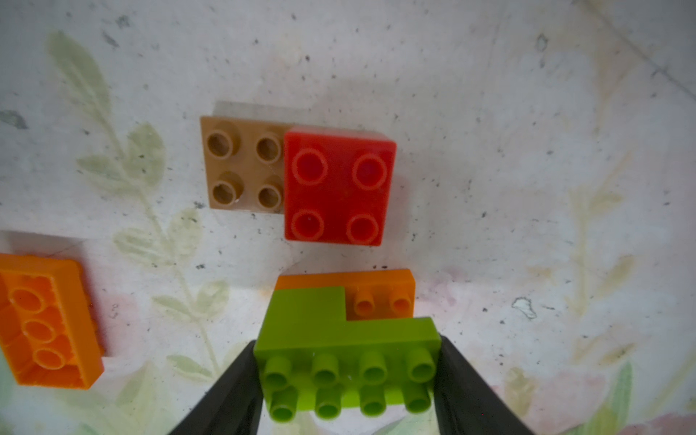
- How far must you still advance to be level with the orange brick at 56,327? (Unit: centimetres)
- 1.1 cm.
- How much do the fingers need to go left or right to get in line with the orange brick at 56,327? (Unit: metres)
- Left 0.128 m.
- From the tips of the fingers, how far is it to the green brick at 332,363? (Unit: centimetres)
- 1.6 cm.
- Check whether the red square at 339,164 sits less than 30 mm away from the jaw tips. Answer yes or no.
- No.
